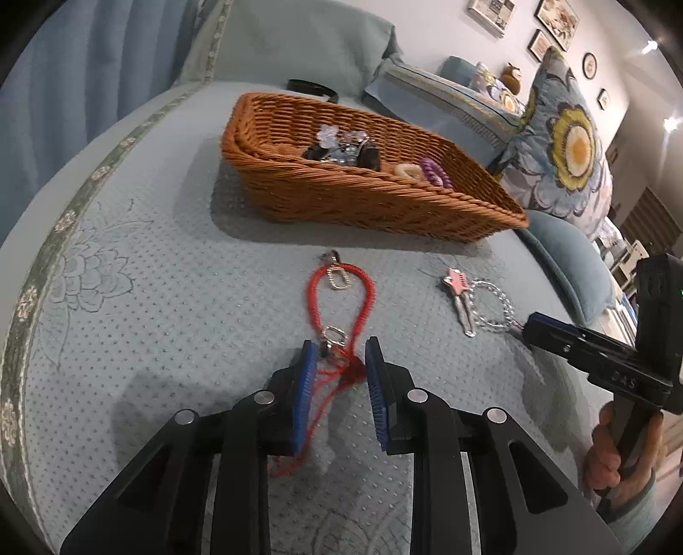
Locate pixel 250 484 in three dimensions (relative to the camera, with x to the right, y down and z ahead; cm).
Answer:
(-1.9, 4.3, 4.1)

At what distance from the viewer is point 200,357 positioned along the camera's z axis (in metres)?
0.111

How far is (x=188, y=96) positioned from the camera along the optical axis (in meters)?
0.443

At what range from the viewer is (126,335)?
0.101 metres

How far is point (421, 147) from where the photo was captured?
1.042 feet

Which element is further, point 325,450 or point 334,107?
point 334,107

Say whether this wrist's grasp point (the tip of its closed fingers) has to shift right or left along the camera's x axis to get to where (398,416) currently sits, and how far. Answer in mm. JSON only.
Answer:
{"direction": "right", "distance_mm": 17}

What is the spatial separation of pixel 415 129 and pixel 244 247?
0.280 metres

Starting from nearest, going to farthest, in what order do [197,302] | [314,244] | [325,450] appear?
[325,450], [197,302], [314,244]

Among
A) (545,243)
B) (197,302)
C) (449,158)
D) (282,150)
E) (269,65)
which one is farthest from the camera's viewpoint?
(269,65)

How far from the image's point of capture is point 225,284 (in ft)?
0.463

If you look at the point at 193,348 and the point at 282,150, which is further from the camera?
the point at 282,150

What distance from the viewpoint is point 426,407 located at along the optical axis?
2.69 inches

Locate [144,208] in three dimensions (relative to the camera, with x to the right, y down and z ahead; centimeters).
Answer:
(-15.5, -5.9, 16.0)

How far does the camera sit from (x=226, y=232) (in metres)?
0.167

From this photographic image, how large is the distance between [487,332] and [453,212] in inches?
3.92

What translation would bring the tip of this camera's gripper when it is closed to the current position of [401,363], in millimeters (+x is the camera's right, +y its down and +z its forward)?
(35, 12, 12)

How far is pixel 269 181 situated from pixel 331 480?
0.519ft

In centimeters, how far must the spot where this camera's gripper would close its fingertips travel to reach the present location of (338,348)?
0.4

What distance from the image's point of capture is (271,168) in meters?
0.124

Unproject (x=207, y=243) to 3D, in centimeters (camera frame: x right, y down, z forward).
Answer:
(-8.8, -2.5, 15.6)

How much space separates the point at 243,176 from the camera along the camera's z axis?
14.2cm

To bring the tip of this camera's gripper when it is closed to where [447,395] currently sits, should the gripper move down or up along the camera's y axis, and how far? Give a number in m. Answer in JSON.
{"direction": "down", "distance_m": 0.032}

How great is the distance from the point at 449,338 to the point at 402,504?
4.37 inches

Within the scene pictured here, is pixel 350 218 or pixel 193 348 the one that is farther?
pixel 350 218

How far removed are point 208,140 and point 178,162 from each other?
2.60 inches

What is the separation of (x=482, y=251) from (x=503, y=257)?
0.148 ft
